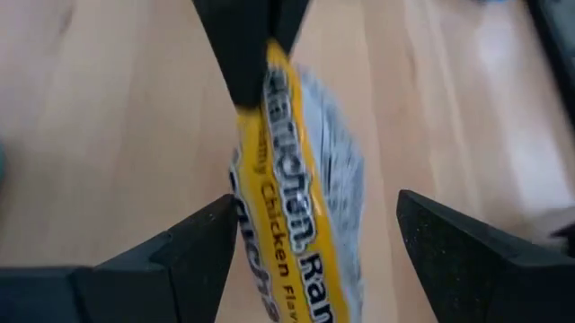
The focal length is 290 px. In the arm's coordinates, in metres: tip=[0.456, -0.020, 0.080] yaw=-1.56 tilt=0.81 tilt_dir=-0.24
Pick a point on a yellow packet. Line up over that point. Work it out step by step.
Yellow packet: at (292, 215)
Going straight down, the gripper lands at: (315, 212)
Offset right in the picture ≈ -0.013 m
Offset up in the picture ≈ -0.006 m
Picture right, in the arm's axes = (cos(yaw), sin(yaw)) = (cos(-1.56), sin(-1.56)) = (0.011, -1.000)
Picture up, in the arm's axes = (-sin(yaw), cos(yaw)) = (1.000, 0.011)
Move = offset right × picture right + offset up × picture up = -0.013 × (0.011, -1.000) + (-0.006) × (1.000, 0.011) = (-0.006, 0.013) m
New position = tip + move = (0.456, -0.020) + (-0.006, 0.013) = (0.450, -0.007) m
Length of the move = √((-0.006)² + 0.013²) = 0.014 m
Lined up already (within 0.02 m)? 0.014 < 0.02, so yes
